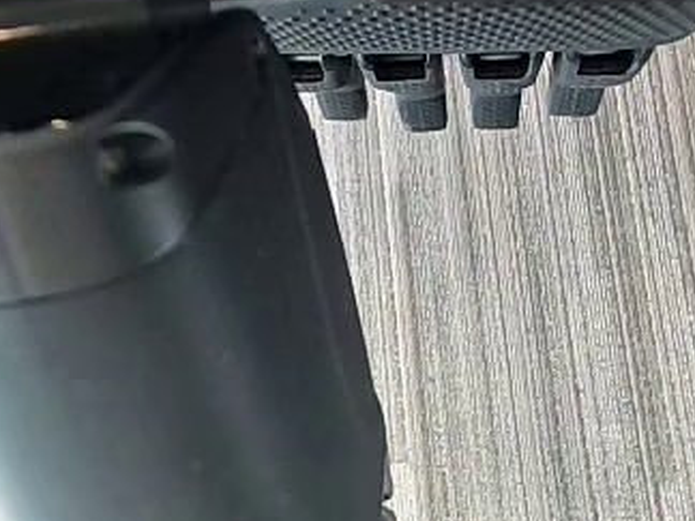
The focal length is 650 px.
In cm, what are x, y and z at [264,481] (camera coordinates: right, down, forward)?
(-0.8, 2.1, 6.5)

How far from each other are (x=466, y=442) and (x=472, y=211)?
0.242m

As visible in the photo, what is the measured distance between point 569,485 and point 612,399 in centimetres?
9.5

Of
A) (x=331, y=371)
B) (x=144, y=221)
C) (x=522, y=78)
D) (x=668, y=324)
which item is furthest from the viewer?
(x=668, y=324)

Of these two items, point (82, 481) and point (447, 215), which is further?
point (447, 215)

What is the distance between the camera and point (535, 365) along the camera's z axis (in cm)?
64.7

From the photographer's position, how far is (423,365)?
0.695 m

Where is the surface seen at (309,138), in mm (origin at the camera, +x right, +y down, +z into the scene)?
(-4, -14, 73)

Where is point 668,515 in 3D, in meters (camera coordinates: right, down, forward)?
(0.303, 0.241, 0.595)

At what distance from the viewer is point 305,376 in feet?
0.226

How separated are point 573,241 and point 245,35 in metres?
0.621

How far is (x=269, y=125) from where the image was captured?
0.213 ft

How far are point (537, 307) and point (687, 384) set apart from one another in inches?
6.20

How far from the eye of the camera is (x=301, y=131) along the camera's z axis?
70 millimetres

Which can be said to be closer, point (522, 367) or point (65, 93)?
point (65, 93)

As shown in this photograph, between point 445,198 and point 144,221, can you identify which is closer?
point 144,221

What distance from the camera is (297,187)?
0.069 meters

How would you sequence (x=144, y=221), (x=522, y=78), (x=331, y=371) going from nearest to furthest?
(x=144, y=221)
(x=331, y=371)
(x=522, y=78)

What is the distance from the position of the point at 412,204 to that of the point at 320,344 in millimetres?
647

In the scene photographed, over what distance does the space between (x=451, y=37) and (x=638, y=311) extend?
59.5 cm

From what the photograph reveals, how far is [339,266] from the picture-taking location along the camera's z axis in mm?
78

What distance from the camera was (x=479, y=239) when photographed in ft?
2.221

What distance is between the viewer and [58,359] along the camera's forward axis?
5.4 cm
